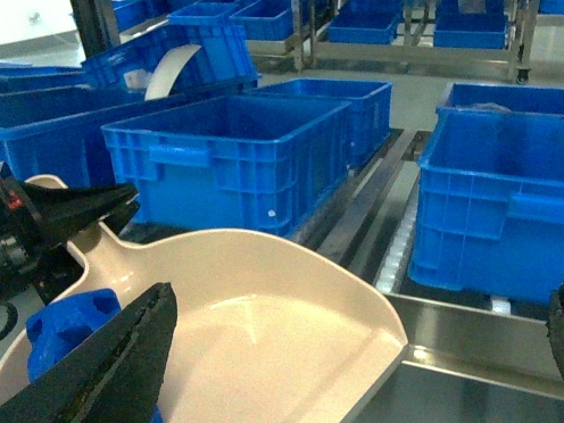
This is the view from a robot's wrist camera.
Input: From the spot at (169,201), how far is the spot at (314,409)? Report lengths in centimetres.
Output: 54.9 cm
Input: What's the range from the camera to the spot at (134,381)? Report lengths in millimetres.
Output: 83 mm
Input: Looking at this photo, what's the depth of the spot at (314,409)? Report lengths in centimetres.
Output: 26.8 cm
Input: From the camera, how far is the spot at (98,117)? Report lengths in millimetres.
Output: 867 mm
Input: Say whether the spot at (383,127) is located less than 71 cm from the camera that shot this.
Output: no
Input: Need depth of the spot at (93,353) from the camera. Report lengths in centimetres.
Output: 7.7 cm
